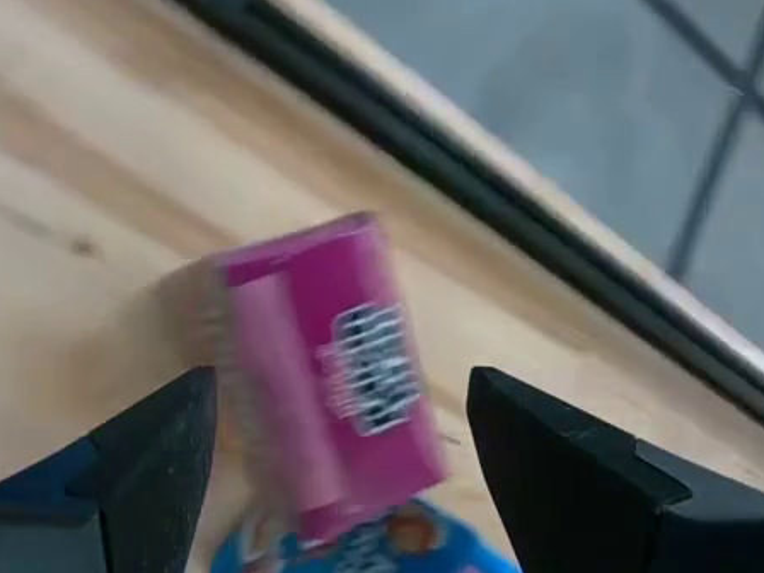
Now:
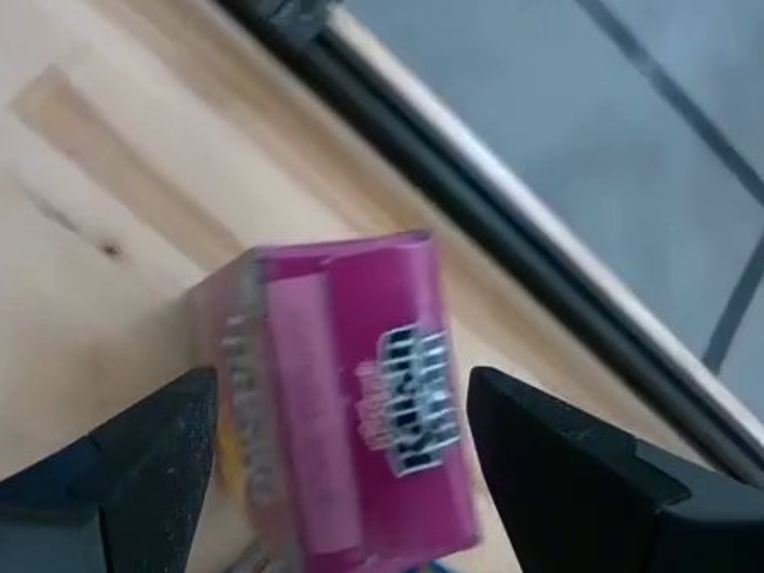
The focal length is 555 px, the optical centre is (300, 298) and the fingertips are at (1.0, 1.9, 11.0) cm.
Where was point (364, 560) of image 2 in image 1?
[349, 509]
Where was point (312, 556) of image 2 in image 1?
[302, 513]
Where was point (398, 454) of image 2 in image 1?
[364, 417]
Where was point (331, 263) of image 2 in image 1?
[286, 261]
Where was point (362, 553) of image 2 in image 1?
[345, 504]
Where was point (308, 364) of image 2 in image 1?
[276, 353]
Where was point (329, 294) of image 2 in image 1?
[288, 289]
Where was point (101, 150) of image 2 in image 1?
[58, 153]
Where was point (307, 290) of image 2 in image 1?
[268, 289]
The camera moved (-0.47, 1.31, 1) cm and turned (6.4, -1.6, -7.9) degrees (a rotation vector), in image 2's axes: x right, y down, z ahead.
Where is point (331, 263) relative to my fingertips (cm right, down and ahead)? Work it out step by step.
Match in image 1: (286, 261)
Lens distortion: small
Corrected for the turn = (286, 261) rotated by (-6.4, 1.6, 7.9) degrees = (302, 322)
Parallax in y = 322 − 263 = 59 px
Pixels from centre = 322 − 298 = 24 px
Depth = (focal length × move down − pixels from centre × move ahead) ÷ parallax = (555 × 1.31 − 24 × 1) ÷ 59 = (727.05 − 24) ÷ 59 = 703.05 ÷ 59 = 11.9 cm
Right of the camera = (x − centre x) × depth ÷ focal length = (331 − 300) × 11.9 ÷ 555 = 0.7 cm
Down from the camera = (y − centre y) × depth ÷ focal length = (263 − 298) × 11.9 ÷ 555 = -0.8 cm
Offset = (right, down, depth) − fingertips = (0.7, -0.8, 11.9) − (1.0, 1.9, 11.0) = (-0.3, -2.7, 0.9) cm
Would the fingertips close on that exact spot? no
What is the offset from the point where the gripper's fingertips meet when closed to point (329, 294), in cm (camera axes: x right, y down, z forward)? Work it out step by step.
Match in image 1: (288, 289)
Lens distortion: small
Corrected for the turn = (288, 289) rotated by (-6.4, 1.6, 7.9) degrees = (301, 350)
Parallax in y = 350 − 294 = 56 px
Pixels from centre = 350 − 298 = 52 px
Depth = (focal length × move down − pixels from centre × move ahead) ÷ parallax = (555 × 1.31 − 52 × 1) ÷ 56 = (727.05 − 52) ÷ 56 = 675.05 ÷ 56 = 12.1 cm
Right of the camera = (x − centre x) × depth ÷ focal length = (329 − 300) × 12.1 ÷ 555 = 0.6 cm
Down from the camera = (y − centre y) × depth ÷ focal length = (294 − 298) × 12.1 ÷ 555 = -0.1 cm
Offset = (right, down, depth) − fingertips = (0.6, -0.1, 12.1) − (1.0, 1.9, 11.0) = (-0.4, -2.0, 1.1) cm
Would the fingertips close on that exact spot? no
